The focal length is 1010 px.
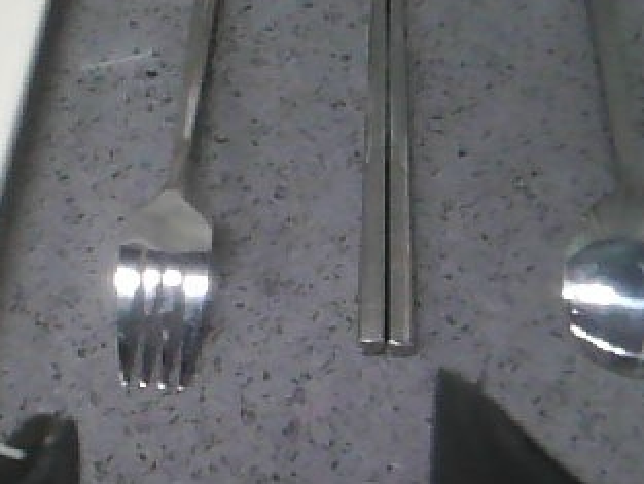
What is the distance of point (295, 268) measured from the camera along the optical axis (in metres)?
0.27

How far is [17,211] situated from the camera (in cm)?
27.6

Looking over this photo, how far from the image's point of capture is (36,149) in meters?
0.29

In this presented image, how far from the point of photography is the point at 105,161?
286 millimetres

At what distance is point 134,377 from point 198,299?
0.085ft

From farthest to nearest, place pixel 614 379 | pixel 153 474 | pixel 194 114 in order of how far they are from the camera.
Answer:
pixel 194 114
pixel 614 379
pixel 153 474

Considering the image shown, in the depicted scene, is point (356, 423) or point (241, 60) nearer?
point (356, 423)

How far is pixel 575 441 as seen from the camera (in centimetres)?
25.3

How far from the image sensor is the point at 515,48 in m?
0.32

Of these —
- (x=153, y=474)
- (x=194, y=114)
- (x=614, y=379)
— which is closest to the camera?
(x=153, y=474)

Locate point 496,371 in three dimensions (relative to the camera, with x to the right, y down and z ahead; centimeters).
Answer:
(4.4, 3.2, 26.1)

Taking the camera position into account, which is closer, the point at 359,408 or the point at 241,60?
the point at 359,408

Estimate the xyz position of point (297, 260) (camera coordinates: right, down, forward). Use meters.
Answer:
(-0.007, 0.005, 0.274)

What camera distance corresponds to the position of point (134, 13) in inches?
12.44

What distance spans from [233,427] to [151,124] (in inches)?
3.79

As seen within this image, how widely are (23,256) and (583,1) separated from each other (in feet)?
0.63

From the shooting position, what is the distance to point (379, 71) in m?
0.31

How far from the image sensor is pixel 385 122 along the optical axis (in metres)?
0.30

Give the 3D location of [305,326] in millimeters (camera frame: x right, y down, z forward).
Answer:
(-4, 22, 264)

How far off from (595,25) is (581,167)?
0.176 ft

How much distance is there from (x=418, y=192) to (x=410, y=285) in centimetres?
3.1

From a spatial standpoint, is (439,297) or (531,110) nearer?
(439,297)

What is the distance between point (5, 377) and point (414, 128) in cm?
13.5
